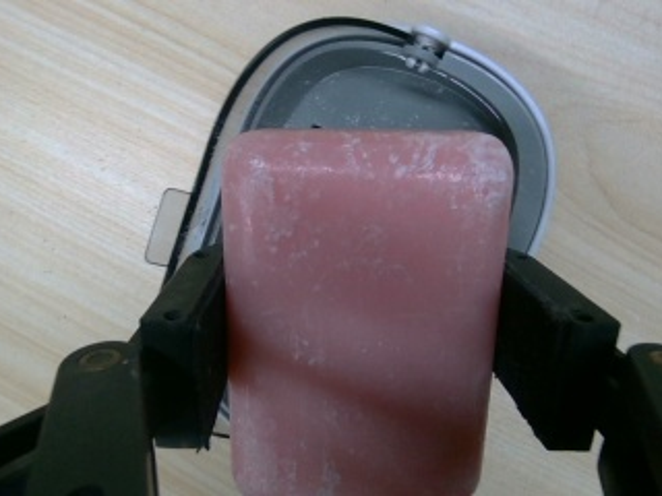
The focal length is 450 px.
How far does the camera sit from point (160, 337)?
6.7cm

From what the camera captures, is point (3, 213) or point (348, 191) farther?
point (3, 213)

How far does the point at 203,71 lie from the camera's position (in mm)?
164

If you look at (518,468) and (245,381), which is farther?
(518,468)

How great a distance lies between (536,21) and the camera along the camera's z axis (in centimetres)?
14.9

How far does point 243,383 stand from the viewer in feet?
0.267

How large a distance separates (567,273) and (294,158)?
0.435 feet

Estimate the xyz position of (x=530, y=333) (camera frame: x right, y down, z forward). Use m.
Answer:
(0.033, 0.014, 0.076)

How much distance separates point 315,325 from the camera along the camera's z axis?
0.077 m

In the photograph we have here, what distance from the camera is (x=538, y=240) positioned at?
0.161 m

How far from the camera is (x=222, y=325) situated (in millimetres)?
81

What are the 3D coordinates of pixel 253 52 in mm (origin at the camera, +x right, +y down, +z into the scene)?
(-28, -71, 161)

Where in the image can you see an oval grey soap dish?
[532,156]

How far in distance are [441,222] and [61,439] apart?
0.060 meters

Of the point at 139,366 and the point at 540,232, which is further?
the point at 540,232

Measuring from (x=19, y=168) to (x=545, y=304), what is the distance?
200 mm

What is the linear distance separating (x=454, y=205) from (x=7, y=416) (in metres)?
0.242

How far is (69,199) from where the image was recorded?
0.595ft
